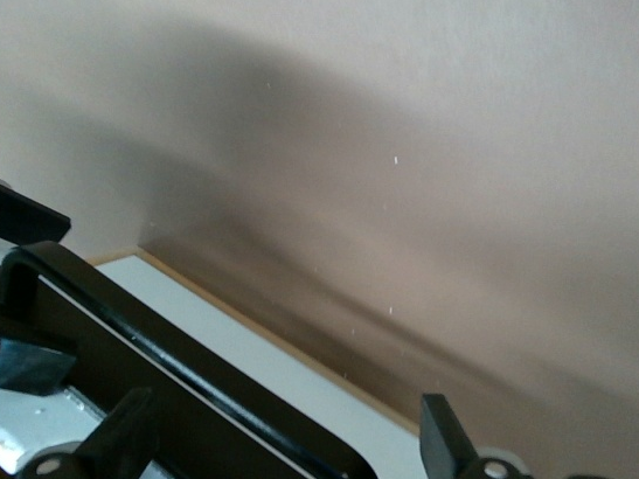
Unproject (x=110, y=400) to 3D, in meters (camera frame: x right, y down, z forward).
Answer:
(-0.081, 0.062, 0.175)

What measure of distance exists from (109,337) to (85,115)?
0.791 feet

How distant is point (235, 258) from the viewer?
1.064 ft

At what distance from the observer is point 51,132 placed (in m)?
0.385

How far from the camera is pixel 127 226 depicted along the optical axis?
36.7 cm

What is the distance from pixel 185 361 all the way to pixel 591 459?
0.737ft

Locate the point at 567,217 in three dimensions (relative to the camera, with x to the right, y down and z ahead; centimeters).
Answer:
(12.4, -1.1, 22.4)

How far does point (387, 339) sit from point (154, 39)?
259mm

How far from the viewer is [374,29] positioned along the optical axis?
0.807 ft

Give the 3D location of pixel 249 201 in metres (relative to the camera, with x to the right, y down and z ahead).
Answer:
(-0.048, -0.026, 0.308)

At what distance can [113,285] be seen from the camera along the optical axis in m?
0.196

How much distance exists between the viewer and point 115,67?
33.7cm

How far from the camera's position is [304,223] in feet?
0.959

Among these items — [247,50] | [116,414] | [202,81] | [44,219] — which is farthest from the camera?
[202,81]

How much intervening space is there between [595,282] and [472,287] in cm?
6.0

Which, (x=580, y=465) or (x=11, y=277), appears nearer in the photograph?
(x=11, y=277)

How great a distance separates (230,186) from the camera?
1.026 ft

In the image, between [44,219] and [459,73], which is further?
[44,219]

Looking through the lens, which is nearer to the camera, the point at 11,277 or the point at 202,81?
the point at 11,277

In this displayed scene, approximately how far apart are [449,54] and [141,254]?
0.262 meters

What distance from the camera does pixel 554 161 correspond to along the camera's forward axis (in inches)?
8.70

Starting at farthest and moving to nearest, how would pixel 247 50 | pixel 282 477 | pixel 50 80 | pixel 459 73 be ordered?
1. pixel 50 80
2. pixel 247 50
3. pixel 459 73
4. pixel 282 477

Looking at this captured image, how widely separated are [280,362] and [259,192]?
11.2 cm
